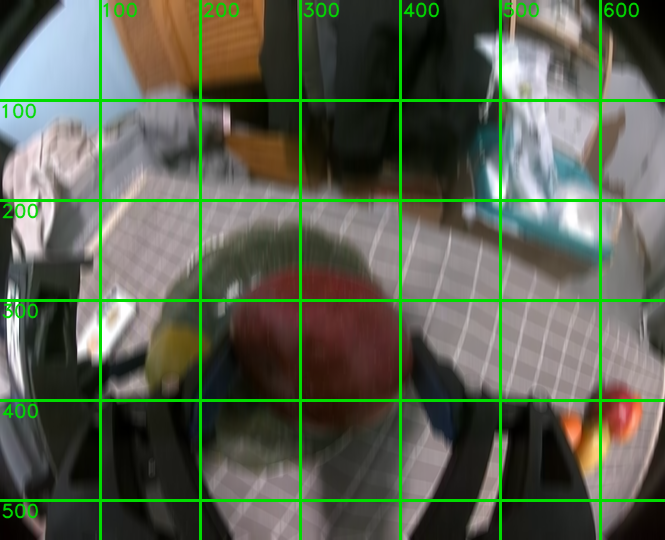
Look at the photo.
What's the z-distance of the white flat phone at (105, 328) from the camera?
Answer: about 26.7 cm
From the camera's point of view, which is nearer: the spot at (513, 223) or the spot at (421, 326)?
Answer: the spot at (421, 326)
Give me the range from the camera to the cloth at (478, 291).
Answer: about 23.5 cm
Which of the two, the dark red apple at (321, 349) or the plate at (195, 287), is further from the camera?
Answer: the plate
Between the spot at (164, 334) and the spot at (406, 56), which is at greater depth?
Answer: the spot at (406, 56)
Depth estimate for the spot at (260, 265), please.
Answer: about 29.7 cm
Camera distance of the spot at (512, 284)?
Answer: about 23.4 cm
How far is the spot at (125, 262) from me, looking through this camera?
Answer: about 33.6 cm
